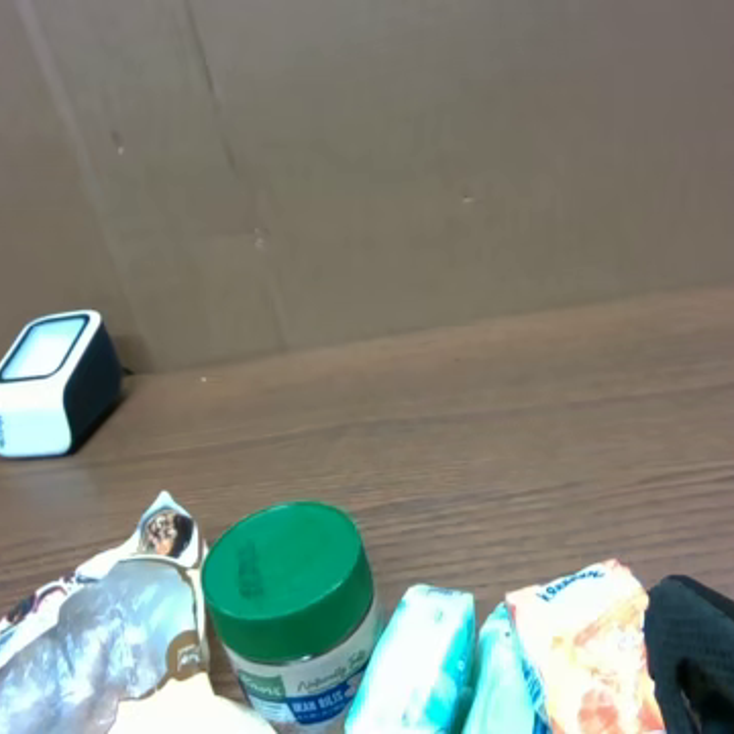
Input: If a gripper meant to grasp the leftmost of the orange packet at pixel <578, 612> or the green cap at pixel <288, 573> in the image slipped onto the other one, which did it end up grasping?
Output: the orange packet
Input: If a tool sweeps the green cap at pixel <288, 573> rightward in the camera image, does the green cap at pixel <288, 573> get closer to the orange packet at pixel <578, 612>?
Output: yes
